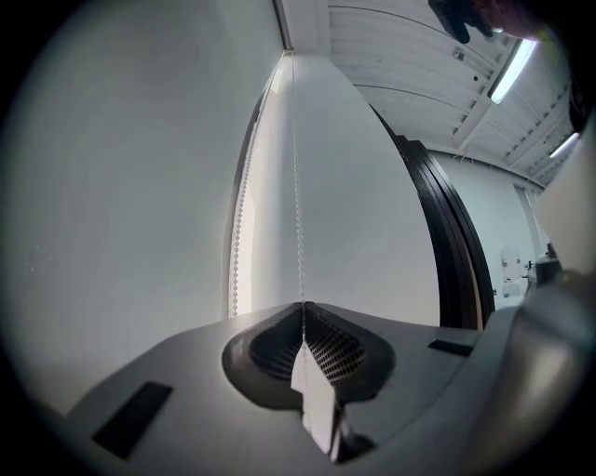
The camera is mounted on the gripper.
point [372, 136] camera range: 18.3 centimetres
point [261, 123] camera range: 23.0 centimetres
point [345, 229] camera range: 14.9 centimetres
